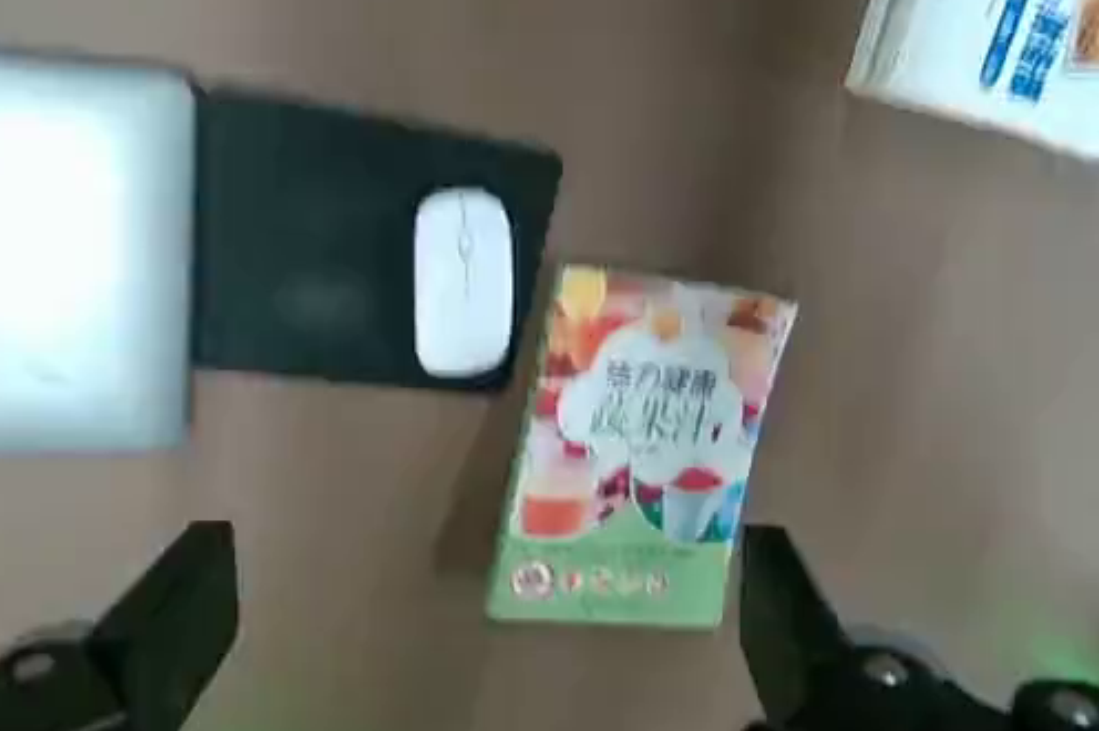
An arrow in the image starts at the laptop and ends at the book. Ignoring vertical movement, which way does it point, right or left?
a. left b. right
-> b. right
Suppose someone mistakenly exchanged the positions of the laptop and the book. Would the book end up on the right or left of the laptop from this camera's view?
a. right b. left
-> b. left
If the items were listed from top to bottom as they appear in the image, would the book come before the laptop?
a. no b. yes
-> a. no
